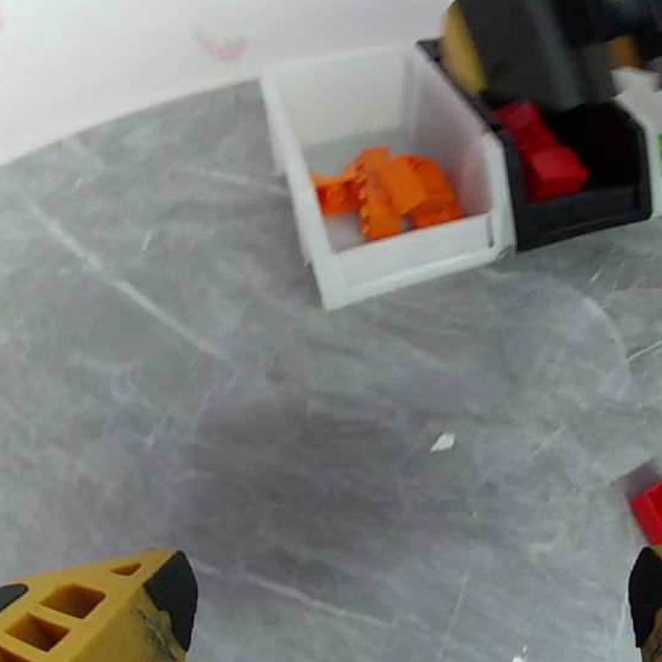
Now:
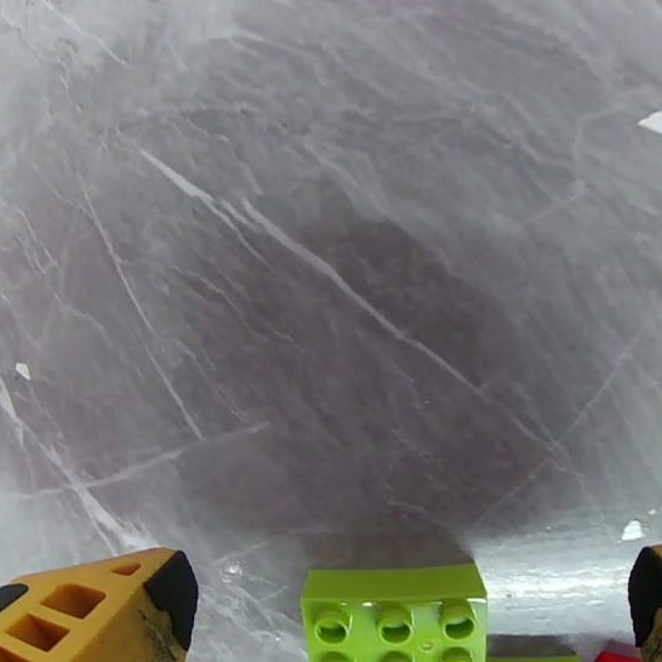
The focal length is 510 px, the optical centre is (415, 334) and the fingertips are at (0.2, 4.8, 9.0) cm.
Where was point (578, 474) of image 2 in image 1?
[466, 646]
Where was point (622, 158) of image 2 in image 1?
[427, 477]
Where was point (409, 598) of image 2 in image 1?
out of view
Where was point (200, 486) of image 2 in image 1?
out of view
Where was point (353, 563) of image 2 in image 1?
out of view
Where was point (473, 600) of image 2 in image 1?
out of view
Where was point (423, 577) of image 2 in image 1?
out of view
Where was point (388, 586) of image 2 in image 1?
out of view
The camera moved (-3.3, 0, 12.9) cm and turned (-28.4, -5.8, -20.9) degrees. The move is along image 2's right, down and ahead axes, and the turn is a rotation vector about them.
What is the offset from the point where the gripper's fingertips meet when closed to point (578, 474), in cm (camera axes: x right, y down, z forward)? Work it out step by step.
Match in image 1: (466, 646)
Lens distortion: too large to triangulate
Depth by eye ~ 13.6 cm
Right of the camera ~ 4.7 cm
Down from the camera ~ 4.0 cm
Offset = (right, down, depth) - fingertips = (4.7, 4.0, 13.6) - (0.2, 4.8, 9.0) = (4.5, -0.8, 4.6) cm
If I closed now, would that point be between the fingertips? no
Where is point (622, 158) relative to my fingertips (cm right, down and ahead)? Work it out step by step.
Match in image 1: (427, 477)
Lens distortion: too large to triangulate
Depth by eye ~ 13.7 cm
Right of the camera ~ 6.3 cm
Down from the camera ~ -5.3 cm
Offset = (right, down, depth) - fingertips = (6.3, -5.3, 13.7) - (0.2, 4.8, 9.0) = (6.1, -10.1, 4.7) cm
If I closed now, would that point be between the fingertips? no
